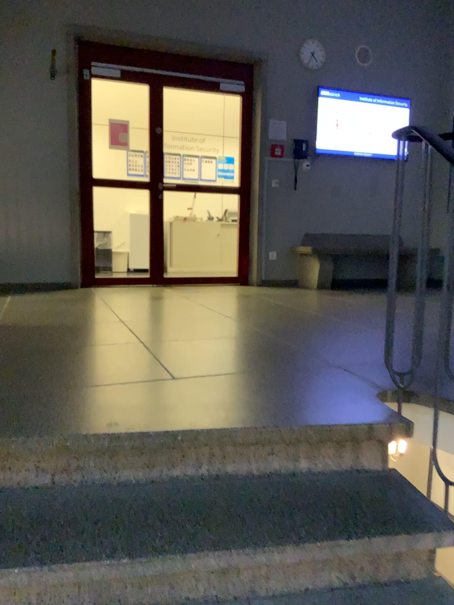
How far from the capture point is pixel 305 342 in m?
2.68

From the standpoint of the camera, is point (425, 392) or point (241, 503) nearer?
point (241, 503)

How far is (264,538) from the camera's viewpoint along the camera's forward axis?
123 cm

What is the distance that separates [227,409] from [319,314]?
213cm

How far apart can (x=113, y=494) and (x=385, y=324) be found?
45.4 inches

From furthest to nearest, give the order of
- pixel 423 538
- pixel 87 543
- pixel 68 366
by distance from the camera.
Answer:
pixel 68 366 → pixel 423 538 → pixel 87 543

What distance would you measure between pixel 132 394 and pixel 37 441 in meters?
0.40

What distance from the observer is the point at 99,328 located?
2.98 metres

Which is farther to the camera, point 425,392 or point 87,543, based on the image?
point 425,392

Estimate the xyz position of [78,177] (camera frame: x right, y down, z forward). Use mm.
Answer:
(-1443, -1157, 4938)

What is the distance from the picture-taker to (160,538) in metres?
1.22

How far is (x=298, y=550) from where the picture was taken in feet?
4.00

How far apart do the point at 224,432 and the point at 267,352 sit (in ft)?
3.25

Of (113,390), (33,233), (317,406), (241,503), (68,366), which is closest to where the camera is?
(241,503)

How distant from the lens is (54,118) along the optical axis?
473cm

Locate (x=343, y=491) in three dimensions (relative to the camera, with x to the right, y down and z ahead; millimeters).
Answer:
(337, 565, 1461)

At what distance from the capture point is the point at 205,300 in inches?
177

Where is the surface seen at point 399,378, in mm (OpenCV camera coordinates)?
(575, 273, 1678)

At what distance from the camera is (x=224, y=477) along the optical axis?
150 centimetres

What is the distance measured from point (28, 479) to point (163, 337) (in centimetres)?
136

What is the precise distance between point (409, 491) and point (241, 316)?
2.13 meters

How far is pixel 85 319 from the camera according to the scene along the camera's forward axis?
333 cm

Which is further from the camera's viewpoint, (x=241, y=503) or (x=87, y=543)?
(x=241, y=503)
